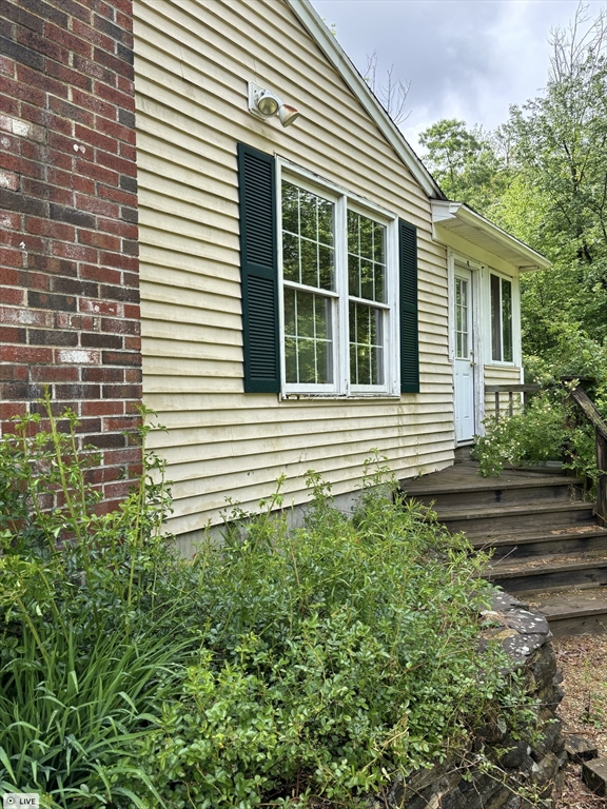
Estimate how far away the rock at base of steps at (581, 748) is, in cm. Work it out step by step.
Edges: (565, 749), (597, 749)
Actual size ≈ 16.5 cm
Size in the image = 597 − 565 = 32 px
Focal length ≈ 590 px
Distance from the camera = focal length × actual size ÷ size in the image = 590 × 16.5 ÷ 32 = 304.2 cm
